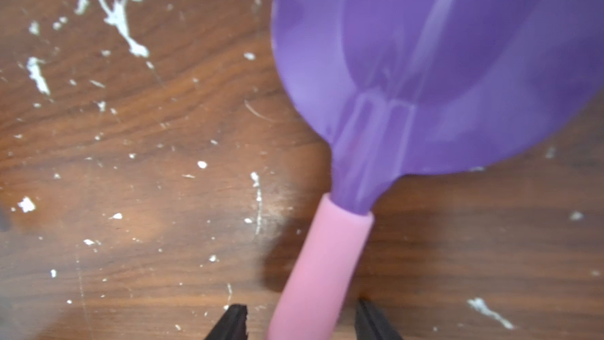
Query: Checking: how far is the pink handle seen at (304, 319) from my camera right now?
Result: 7.8 centimetres
